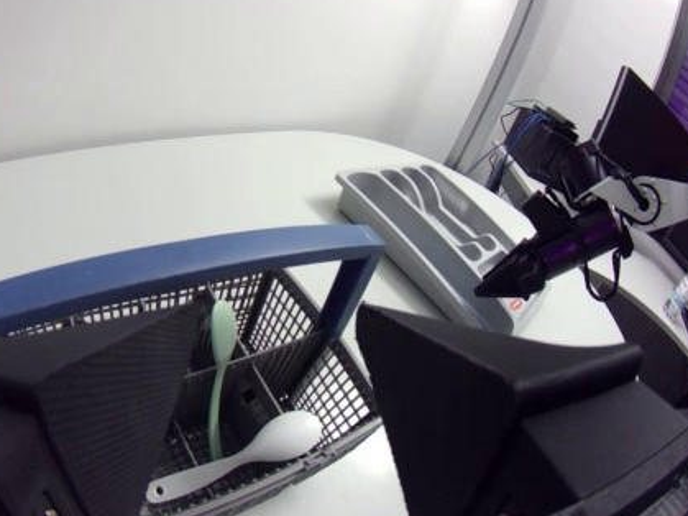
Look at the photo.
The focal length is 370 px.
The blue handle located at (161, 263) and the white spoon located at (284, 434): which of them is farther from the lens?
The white spoon, it's more distant.
What's the length of the vector from point (53, 59) to point (519, 27)? In inches, please.
approx 38.2 inches
Is point (350, 255) less than 10 inches away from where the picture was taken?
Yes.
